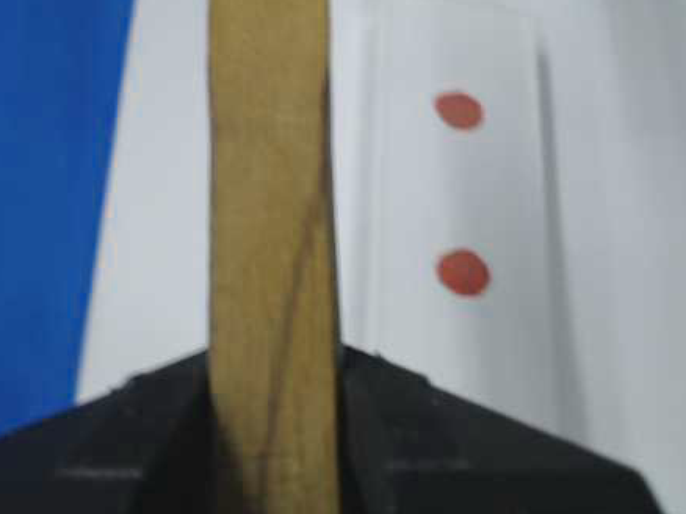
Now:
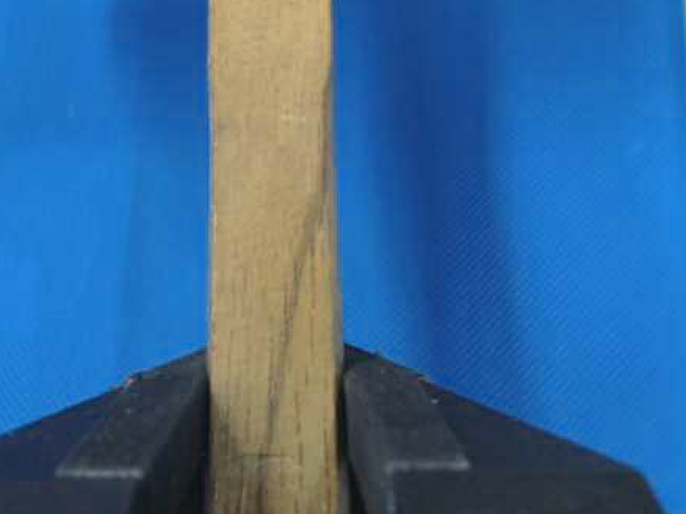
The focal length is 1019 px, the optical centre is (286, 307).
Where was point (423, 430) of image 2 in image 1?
on the gripper
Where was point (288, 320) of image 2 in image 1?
moved
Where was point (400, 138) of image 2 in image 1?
out of view
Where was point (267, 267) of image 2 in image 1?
moved
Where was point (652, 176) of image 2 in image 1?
[67, 178]
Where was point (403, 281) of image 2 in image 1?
out of view
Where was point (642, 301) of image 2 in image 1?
[41, 258]
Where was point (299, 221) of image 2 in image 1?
moved
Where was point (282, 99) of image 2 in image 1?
moved
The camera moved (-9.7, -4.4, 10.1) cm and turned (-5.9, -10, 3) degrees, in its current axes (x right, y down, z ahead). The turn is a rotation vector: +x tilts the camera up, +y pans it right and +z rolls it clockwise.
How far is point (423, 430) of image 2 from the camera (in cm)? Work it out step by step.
Same point in image 1: it moves with the camera, so can't triangulate
Depth by eye ~ 10.2 cm
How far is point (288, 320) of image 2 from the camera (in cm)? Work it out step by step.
Same point in image 1: it moved, so can't triangulate
Depth by eye ~ 13.0 cm
